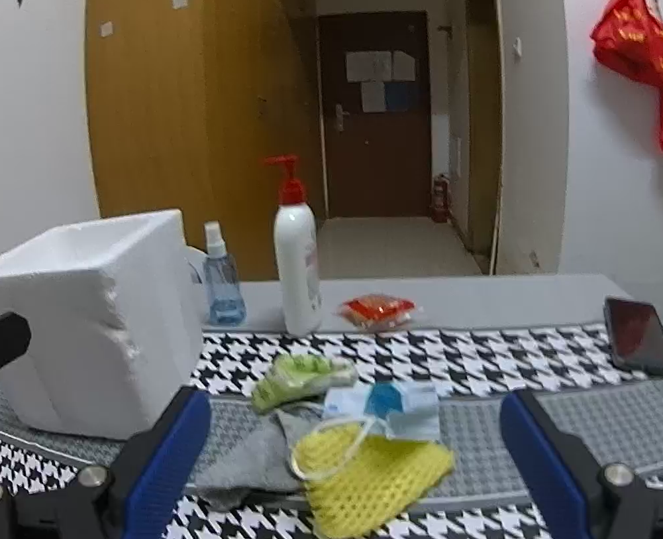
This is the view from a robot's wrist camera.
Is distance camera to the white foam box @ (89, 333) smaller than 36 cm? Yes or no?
Yes
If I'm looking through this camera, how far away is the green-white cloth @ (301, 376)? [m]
~0.33 m
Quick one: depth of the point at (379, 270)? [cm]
~270 cm
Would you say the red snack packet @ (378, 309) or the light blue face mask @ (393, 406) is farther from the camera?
The red snack packet
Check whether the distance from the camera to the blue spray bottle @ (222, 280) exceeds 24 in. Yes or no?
No
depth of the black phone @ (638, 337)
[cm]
~36 cm
